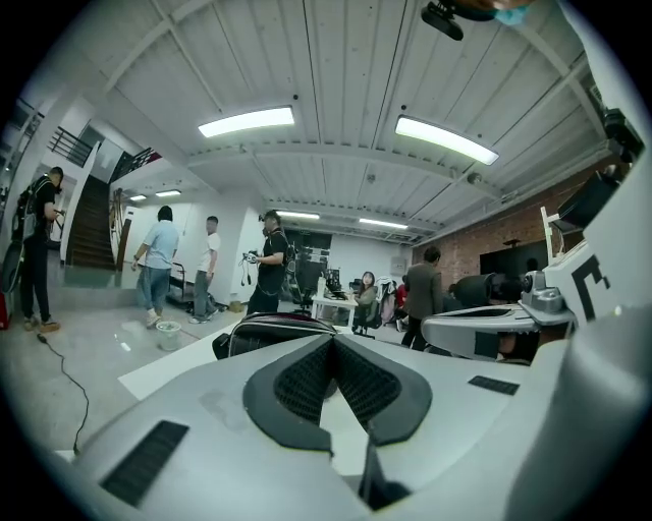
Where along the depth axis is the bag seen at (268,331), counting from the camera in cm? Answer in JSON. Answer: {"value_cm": 28}
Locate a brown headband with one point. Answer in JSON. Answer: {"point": null}
